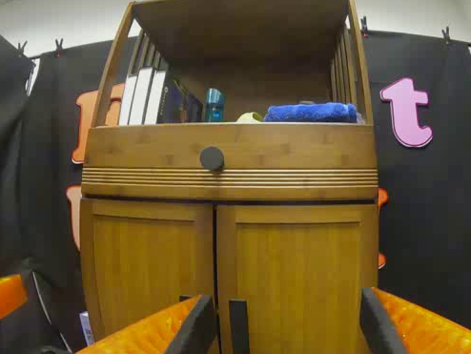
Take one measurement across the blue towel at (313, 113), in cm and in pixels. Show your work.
True span: about 17.4 cm
Opposite edges: (267, 113), (356, 113)
Span in the image = 356 - 267 = 89 px
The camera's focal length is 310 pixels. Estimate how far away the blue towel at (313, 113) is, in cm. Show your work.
Depth = focal length * true span / span in the image = 310 * 17.4 / 89 = 60.6 cm
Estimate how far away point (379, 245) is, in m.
0.901
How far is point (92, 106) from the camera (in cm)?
96.8
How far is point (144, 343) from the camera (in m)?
0.091
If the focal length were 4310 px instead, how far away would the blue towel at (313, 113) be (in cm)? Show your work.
Depth = focal length * true span / span in the image = 4310 * 17.4 / 89 = 842.6 cm
